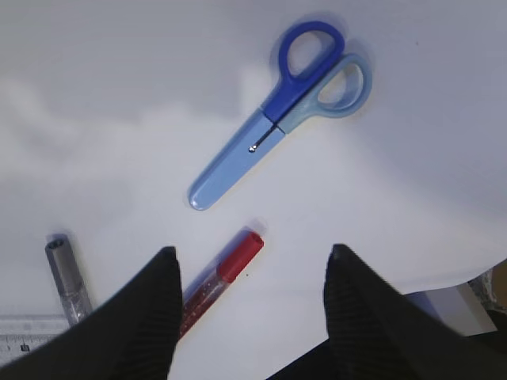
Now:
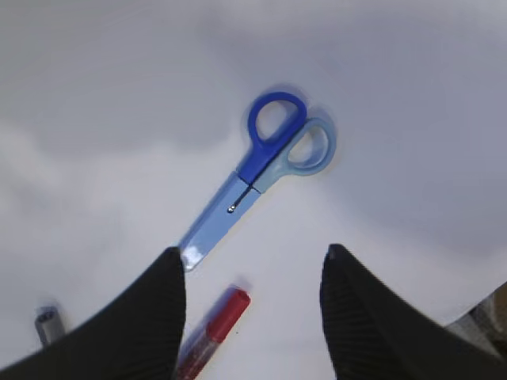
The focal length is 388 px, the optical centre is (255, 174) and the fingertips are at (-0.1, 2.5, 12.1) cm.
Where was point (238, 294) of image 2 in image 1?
[252, 236]
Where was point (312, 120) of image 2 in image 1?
[348, 56]
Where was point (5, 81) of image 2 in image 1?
out of view
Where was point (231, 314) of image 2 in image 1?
[243, 257]
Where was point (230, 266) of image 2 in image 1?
[246, 207]
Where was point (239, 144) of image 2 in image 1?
[267, 79]
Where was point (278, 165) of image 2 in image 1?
[306, 104]
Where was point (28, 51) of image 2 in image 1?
out of view
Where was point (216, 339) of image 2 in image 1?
[226, 279]
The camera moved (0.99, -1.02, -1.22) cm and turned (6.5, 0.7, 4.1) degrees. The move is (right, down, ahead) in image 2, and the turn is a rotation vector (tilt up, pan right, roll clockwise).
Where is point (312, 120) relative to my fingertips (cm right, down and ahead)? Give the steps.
Match in image 1: (348, 56)
Lens distortion: small
Without the rotation = (348, 56) rotated by (-6.5, -0.7, -4.1) degrees = (334, 97)
Parallax in y = 97 - 120 = -23 px
Pixels from centre = 97 - 174 = -77 px
Depth = (focal length * move down - pixels from centre * move ahead) / parallax = (388 * (-1.02) - (-77) * (-1.22)) / (-23) = (-395.76 - 93.94) / (-23) = -489.7 / (-23) = 21.3 cm
Right of the camera = (x - centre x) * depth / focal length = (312 - 255) * 21.3 / 388 = 3.1 cm
Down from the camera = (y - centre y) * depth / focal length = (120 - 174) * 21.3 / 388 = -3.0 cm
From the fingertips = (right, down, depth) - fingertips = (3.1, -3.0, 21.3) - (-0.1, 2.5, 12.1) = (3.2, -5.5, 9.2) cm
Is that point where the fingertips would close? no
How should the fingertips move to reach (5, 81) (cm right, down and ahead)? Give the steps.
Match in image 1: out of view, so can't triangulate
Depth: about 20.0 cm
Right of the camera: about -12.7 cm
Down from the camera: about -4.8 cm
From the fingertips = (right, down, depth) - fingertips = (-12.7, -4.8, 20.0) - (-0.1, 2.5, 12.1) = (-12.6, -7.3, 7.9) cm
Is that point where the fingertips would close? no
